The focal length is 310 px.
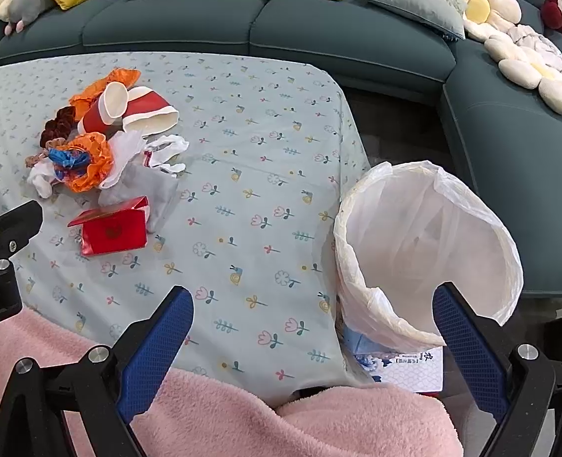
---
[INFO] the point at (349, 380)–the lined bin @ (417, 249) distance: 27.5 centimetres.
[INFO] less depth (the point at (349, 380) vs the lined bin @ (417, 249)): The point at (349, 380).
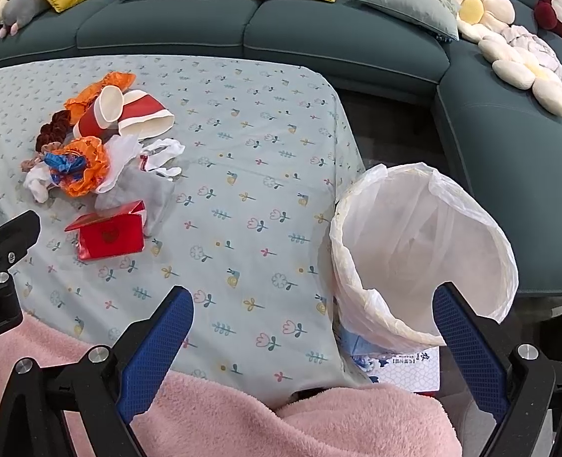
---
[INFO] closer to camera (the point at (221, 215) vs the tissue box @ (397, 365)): The point at (221, 215).
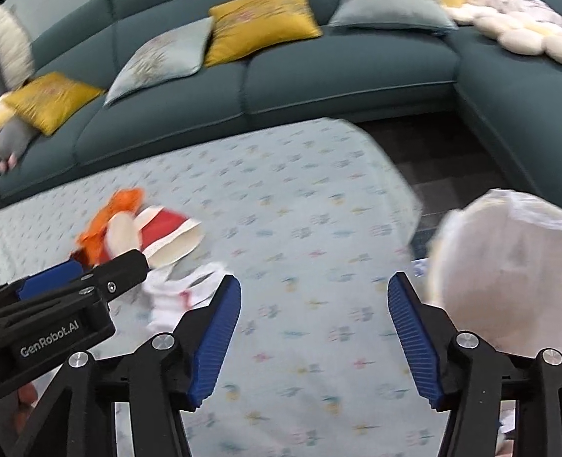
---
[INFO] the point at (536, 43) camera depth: 55.3 centimetres.
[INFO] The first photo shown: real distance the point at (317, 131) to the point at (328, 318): 27.9 centimetres.
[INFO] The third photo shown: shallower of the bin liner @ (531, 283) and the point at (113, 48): The bin liner @ (531, 283).
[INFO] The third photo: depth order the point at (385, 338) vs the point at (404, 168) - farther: The point at (404, 168).
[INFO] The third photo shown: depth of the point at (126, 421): 26.1 centimetres.
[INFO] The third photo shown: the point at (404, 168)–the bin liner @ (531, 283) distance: 74.9 centimetres.
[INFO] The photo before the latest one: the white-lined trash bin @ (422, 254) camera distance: 48.2 centimetres.
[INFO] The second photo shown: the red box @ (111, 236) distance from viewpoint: 32.7 centimetres.
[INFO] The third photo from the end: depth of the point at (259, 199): 37.8 centimetres.
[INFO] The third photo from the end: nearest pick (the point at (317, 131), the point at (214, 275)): The point at (214, 275).
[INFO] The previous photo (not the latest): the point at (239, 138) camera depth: 43.7 centimetres.
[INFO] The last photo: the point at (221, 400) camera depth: 26.6 centimetres.
